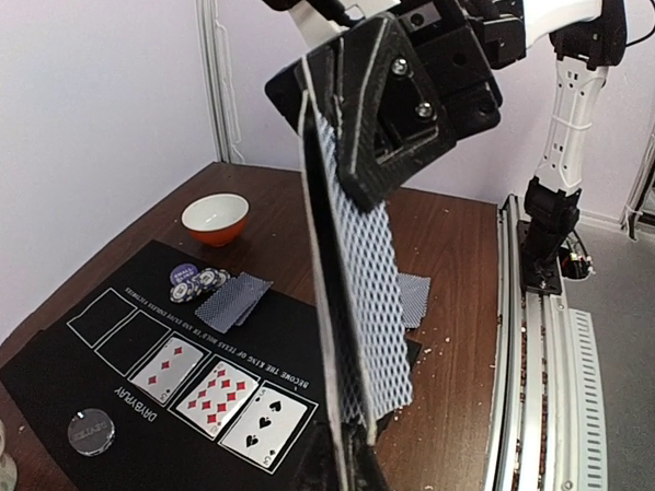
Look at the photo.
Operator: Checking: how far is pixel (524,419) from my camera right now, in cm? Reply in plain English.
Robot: Pixel (524,419) is at a depth of 35 centimeters.
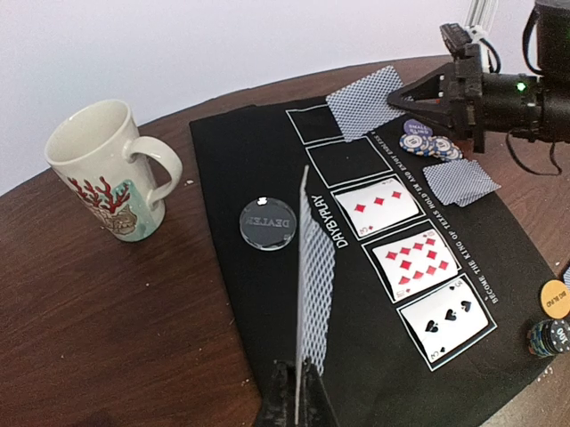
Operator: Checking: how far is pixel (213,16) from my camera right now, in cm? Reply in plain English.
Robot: Pixel (213,16) is at a depth of 37 centimeters.
